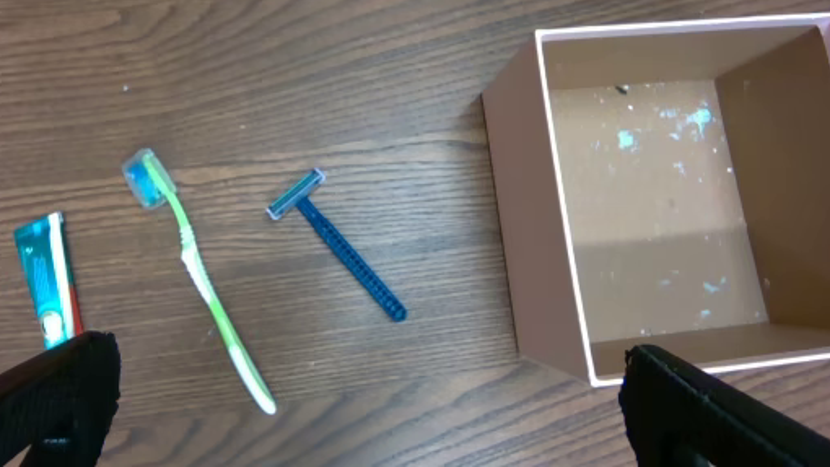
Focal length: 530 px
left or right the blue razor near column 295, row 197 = left
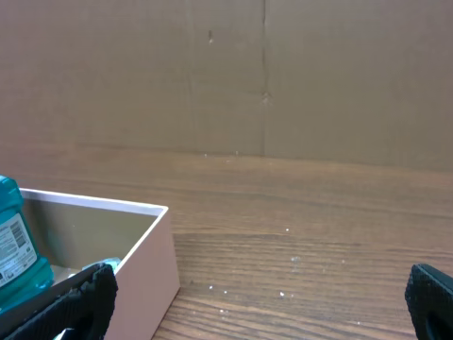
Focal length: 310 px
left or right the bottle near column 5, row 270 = left
